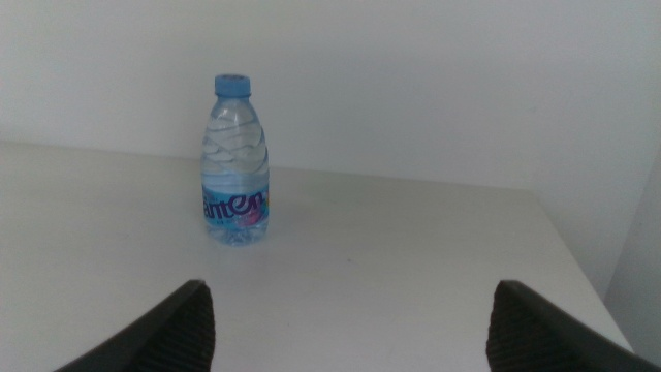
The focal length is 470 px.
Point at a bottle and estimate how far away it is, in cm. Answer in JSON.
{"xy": [234, 153], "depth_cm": 44.2}
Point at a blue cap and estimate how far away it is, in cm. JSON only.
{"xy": [232, 84], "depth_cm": 42.8}
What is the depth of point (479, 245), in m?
0.517
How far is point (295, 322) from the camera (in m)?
0.382
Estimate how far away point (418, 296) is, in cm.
42.6
